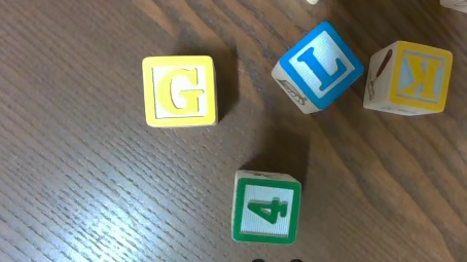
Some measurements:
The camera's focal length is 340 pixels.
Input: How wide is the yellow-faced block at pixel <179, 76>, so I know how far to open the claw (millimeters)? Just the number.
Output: 30
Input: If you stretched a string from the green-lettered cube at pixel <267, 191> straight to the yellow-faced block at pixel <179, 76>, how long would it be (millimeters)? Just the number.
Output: 64
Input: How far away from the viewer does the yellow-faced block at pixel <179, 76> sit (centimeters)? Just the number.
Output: 14.4
